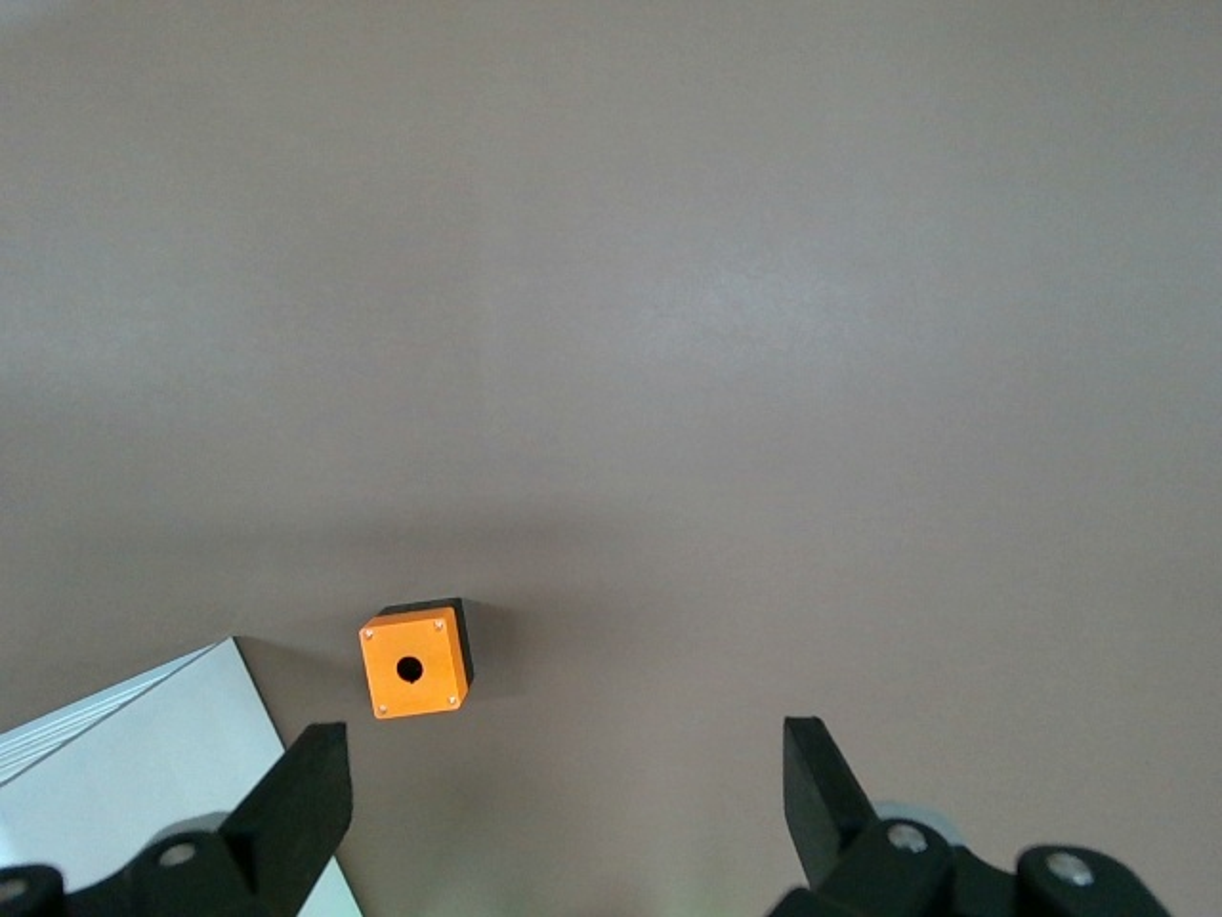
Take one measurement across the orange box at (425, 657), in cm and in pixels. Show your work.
True span ~ 8.4 cm
Edges: (365, 667), (469, 651)
Span in the image = sqrt((469 - 365)**2 + (667 - 651)**2) = 105 px
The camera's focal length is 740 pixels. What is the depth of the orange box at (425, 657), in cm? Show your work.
Depth = focal length * true span / span in the image = 740 * 8.4 / 105 = 59.2 cm
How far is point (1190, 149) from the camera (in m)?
0.60
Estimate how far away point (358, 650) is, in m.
0.66
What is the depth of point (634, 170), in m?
0.62
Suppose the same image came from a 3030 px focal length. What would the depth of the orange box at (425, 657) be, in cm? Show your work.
Depth = focal length * true span / span in the image = 3030 * 8.4 / 105 = 242.4 cm
